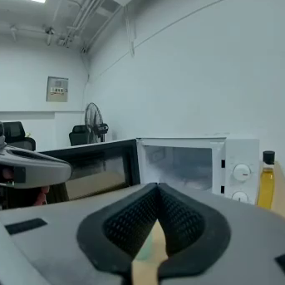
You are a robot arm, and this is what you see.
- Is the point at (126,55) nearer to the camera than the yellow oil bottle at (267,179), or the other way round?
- The yellow oil bottle at (267,179) is nearer.
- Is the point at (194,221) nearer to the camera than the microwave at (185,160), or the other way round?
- The point at (194,221) is nearer.
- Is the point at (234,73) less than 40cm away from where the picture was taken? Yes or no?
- No
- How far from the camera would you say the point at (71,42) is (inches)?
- 80.2in, roughly.
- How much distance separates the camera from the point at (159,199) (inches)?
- It's about 4.3in away.
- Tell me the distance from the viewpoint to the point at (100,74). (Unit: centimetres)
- The depth is 199.9cm.
